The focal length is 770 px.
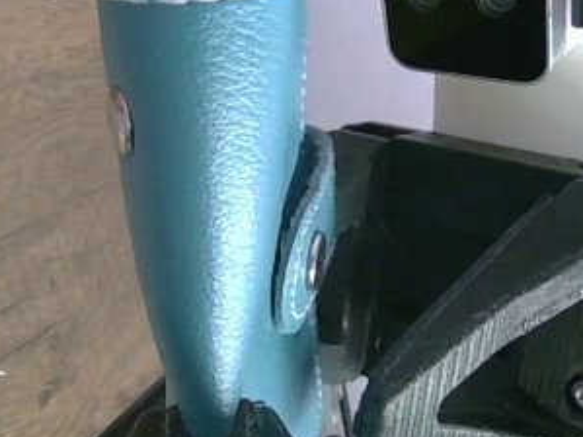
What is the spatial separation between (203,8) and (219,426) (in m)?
0.044

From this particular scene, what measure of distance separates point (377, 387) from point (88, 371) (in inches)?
13.41

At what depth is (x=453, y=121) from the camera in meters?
0.218

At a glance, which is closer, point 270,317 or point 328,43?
point 270,317

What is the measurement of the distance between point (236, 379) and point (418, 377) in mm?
56

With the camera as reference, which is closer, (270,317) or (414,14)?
(270,317)

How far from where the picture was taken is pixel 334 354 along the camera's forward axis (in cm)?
19.7

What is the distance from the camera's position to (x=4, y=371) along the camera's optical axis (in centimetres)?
37.8

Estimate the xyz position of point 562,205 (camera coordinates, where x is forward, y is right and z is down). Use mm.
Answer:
(161, 54, -3)

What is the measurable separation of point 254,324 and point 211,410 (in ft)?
0.033

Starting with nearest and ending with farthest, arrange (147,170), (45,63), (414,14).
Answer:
(147,170), (414,14), (45,63)

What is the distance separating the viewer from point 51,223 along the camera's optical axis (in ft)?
1.339

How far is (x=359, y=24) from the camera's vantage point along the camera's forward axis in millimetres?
643

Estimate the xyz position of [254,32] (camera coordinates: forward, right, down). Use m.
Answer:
(0.069, -0.003, -0.017)

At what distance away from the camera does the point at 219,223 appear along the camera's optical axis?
7.5 cm

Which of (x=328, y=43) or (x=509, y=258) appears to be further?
(x=328, y=43)

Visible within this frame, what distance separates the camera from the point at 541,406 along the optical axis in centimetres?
17.1

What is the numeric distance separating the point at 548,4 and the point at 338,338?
0.093 meters

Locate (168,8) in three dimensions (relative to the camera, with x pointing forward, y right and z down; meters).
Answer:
(0.066, -0.011, -0.019)

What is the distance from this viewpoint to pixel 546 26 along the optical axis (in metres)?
0.175

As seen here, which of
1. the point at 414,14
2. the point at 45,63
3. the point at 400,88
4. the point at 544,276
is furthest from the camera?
the point at 400,88

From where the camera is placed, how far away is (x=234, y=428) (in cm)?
8.6

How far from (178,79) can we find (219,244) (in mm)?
17
